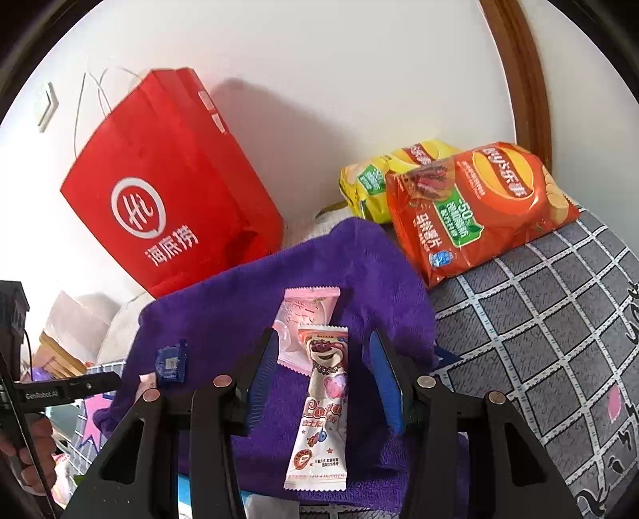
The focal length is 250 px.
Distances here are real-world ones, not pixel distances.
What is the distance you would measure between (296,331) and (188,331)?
0.519 ft

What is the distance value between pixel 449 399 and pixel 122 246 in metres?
0.375

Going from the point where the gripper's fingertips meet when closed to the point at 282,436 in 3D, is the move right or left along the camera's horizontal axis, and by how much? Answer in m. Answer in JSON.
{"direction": "left", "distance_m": 0.030}

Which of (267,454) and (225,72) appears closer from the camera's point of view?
(267,454)

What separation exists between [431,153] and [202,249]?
295mm

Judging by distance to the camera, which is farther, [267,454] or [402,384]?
[267,454]

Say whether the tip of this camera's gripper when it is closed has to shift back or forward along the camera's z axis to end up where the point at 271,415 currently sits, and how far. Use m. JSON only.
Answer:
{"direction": "forward", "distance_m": 0.028}

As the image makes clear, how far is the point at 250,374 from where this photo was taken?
0.082m

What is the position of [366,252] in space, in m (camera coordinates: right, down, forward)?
(0.034, -0.016, 0.193)

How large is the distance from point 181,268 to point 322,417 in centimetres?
26.5

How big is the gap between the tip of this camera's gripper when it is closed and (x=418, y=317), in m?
0.053

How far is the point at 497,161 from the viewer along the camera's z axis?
0.165 meters

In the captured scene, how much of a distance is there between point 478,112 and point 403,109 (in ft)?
0.462

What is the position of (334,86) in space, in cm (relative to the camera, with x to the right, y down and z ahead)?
(1.4, -24.9, 26.2)

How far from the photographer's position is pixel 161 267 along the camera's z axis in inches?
11.14

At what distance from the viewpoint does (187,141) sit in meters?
0.184

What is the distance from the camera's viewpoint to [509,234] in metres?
0.158

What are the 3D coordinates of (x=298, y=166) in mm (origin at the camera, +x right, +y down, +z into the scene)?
(-37, -153, 332)

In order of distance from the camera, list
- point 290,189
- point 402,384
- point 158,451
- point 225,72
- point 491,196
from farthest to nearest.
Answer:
point 290,189 → point 225,72 → point 491,196 → point 402,384 → point 158,451

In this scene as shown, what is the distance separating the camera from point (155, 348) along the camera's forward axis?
0.829ft

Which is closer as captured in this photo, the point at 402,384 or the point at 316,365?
the point at 402,384

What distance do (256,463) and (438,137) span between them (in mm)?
450

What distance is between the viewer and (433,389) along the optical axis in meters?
0.072

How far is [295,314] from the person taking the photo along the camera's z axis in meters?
0.197

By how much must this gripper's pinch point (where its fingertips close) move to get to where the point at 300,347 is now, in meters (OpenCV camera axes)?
(-0.019, 0.019, 0.047)

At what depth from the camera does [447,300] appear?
0.170 metres

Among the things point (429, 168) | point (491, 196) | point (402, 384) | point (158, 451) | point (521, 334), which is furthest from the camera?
point (429, 168)
